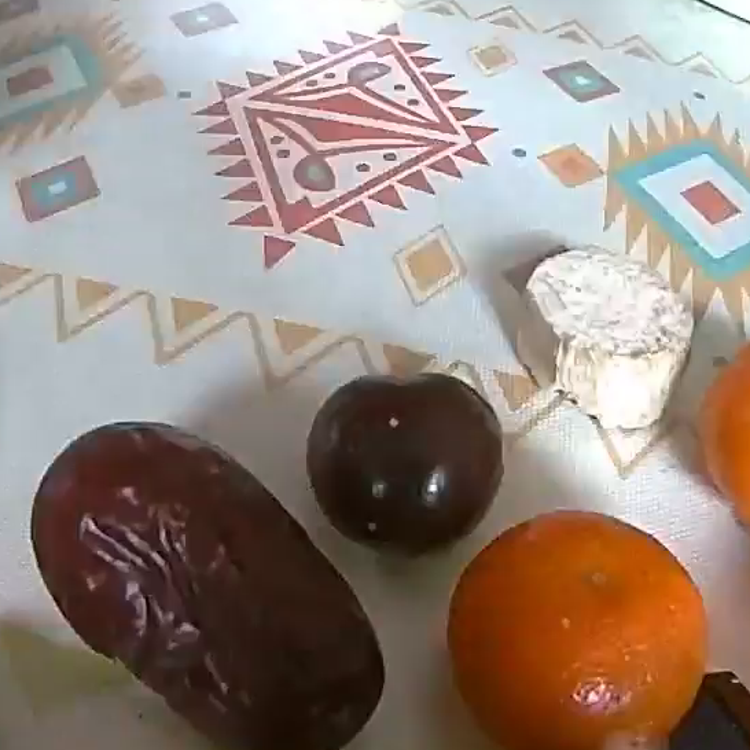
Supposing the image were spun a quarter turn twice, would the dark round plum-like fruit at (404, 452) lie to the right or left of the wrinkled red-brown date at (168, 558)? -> left
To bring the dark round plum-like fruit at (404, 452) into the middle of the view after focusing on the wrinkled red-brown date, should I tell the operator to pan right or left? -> right
